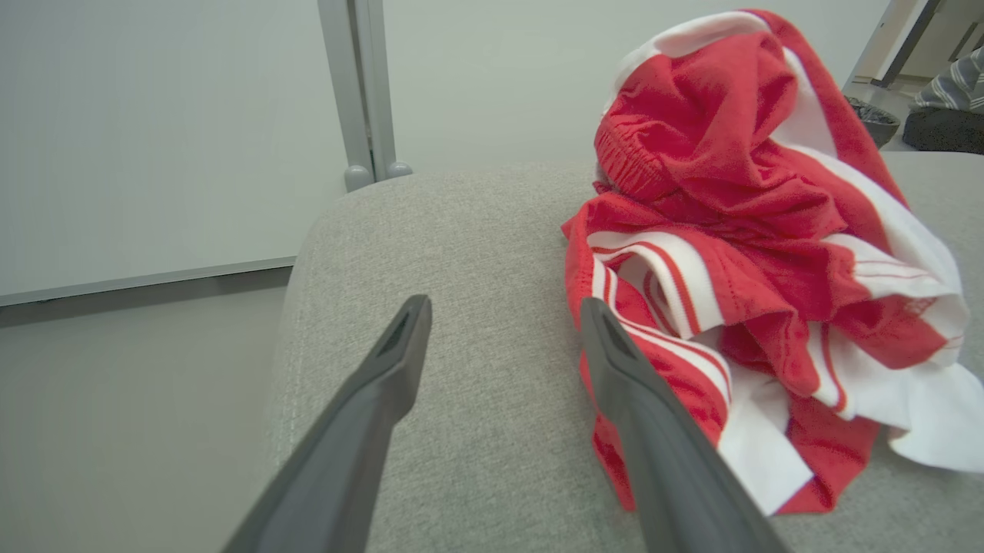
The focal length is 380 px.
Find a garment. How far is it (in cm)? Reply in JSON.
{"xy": [763, 263], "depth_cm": 14.6}
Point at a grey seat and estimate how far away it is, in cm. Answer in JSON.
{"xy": [493, 486], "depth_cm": 14.2}
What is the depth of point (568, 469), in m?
0.144
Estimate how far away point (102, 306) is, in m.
0.647
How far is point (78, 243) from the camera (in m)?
0.537
